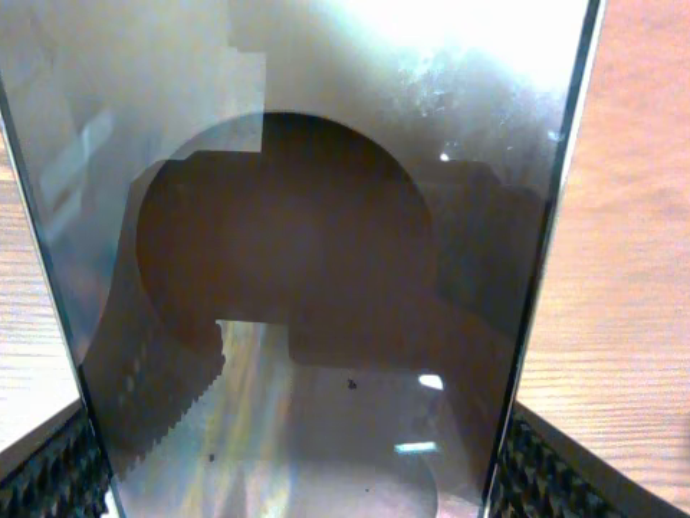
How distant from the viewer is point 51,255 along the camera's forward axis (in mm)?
73

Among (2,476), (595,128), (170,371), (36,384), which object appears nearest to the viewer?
(2,476)

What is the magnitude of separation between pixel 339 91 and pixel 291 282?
31 millimetres

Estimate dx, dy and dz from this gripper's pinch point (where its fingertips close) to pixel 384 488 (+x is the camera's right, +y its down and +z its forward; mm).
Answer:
(16, 12, -2)

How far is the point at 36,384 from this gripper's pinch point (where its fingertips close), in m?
0.15

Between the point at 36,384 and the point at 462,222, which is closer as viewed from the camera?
the point at 462,222

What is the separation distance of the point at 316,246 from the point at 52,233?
43 millimetres

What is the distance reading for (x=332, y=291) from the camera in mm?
78

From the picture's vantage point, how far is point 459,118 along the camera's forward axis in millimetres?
69

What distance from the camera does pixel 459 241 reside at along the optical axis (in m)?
0.07

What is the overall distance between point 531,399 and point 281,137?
241 mm

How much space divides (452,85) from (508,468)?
0.06 metres

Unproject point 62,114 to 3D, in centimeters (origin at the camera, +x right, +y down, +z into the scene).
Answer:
(-4.1, -2.1, 6.5)

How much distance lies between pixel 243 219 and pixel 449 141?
33 millimetres

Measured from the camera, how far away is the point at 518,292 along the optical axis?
0.08m

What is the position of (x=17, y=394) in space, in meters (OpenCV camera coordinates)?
(-0.137, 0.057, 0.184)

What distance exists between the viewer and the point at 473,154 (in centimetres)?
7.1

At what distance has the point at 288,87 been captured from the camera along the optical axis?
0.215 ft

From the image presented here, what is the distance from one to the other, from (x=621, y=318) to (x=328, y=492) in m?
0.24

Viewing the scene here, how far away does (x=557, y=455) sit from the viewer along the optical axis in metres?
0.07

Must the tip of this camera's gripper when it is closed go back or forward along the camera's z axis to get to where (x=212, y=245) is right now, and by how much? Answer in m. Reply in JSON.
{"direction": "back", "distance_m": 0.021}

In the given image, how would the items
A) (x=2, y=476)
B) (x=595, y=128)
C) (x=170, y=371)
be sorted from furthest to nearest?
(x=595, y=128) > (x=170, y=371) > (x=2, y=476)

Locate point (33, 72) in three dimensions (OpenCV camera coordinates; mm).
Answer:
(-44, -26, 63)

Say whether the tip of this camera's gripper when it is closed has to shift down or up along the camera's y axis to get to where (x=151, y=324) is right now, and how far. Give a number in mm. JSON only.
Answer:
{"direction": "up", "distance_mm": 23}

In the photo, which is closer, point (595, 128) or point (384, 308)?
point (384, 308)

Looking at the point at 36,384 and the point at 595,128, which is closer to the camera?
the point at 36,384

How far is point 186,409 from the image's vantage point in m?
0.08
